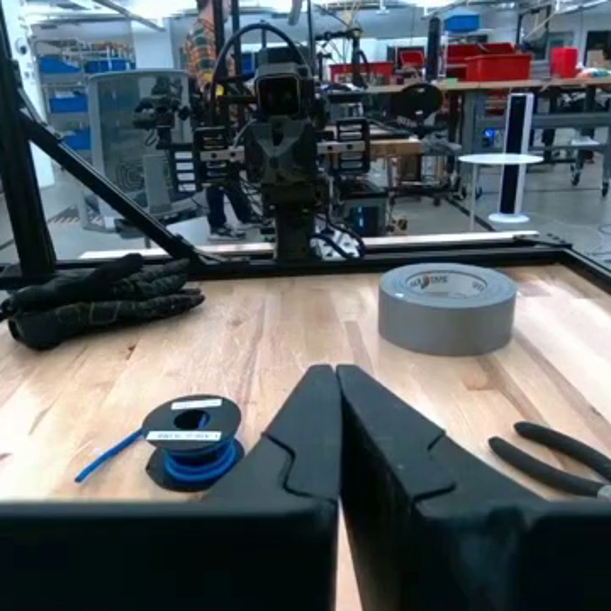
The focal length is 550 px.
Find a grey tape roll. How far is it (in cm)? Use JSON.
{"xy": [445, 299], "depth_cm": 51.3}
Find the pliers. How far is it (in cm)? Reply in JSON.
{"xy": [525, 460], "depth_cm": 36.0}
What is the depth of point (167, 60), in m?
4.774
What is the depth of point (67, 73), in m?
5.104
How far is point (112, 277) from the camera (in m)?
0.612
